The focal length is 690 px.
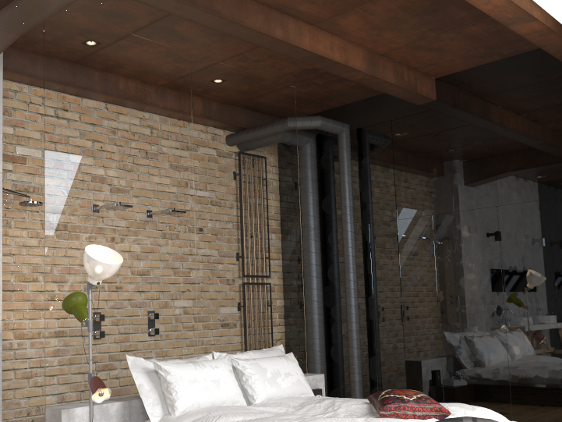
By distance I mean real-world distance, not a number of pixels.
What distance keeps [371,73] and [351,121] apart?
1.53 metres

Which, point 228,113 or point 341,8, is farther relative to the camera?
point 228,113

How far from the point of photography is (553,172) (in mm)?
6220

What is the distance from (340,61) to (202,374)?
2810 mm

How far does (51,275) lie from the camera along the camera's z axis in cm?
475

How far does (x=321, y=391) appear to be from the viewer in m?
6.36

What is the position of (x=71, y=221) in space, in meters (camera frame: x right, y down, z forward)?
(-1.52, 0.07, 4.93)

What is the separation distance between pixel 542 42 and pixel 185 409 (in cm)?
382

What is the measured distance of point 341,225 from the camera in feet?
25.2

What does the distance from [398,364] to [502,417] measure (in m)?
2.36

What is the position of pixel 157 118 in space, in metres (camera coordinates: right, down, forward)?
(-1.02, -0.76, 5.67)

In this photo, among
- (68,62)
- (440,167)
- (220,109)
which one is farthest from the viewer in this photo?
(440,167)

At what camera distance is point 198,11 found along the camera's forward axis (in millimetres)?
4743

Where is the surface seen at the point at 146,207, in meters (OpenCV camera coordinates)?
(-1.07, -0.03, 5.47)

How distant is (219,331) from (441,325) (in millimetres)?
2275

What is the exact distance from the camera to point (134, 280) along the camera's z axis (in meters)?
5.29

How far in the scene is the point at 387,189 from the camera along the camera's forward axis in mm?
7336

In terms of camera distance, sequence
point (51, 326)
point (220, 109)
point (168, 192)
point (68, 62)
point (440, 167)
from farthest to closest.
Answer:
point (440, 167)
point (220, 109)
point (168, 192)
point (68, 62)
point (51, 326)

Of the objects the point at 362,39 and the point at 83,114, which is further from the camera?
the point at 362,39

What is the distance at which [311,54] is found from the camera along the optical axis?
564 centimetres

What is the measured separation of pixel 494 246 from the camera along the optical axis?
6.51 meters

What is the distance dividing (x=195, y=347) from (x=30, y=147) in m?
2.25
